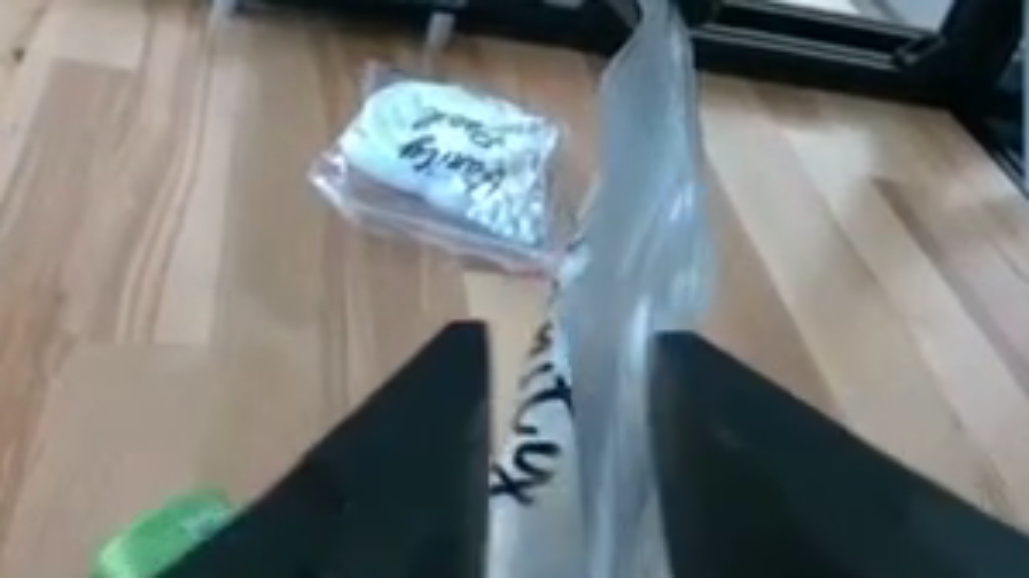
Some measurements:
Operator: How much is the width of the white packet @ (x=435, y=170)?
Robot: 3.4 inches
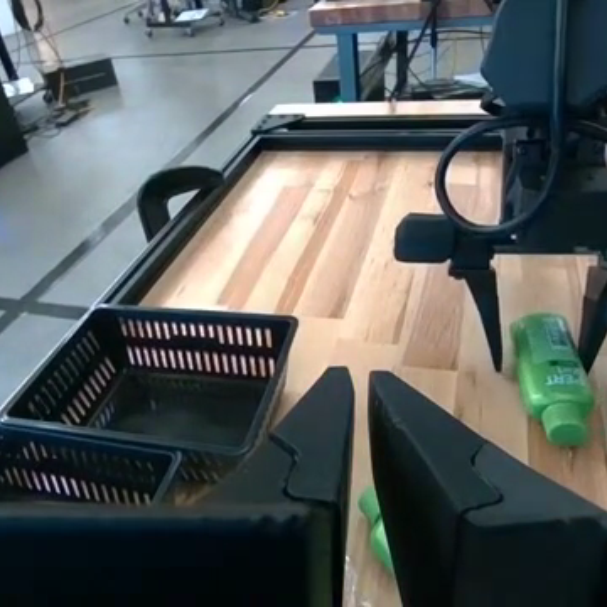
Operator: How much is the width of the green bottle @ (x=552, y=378)?
Robot: 1.5 inches
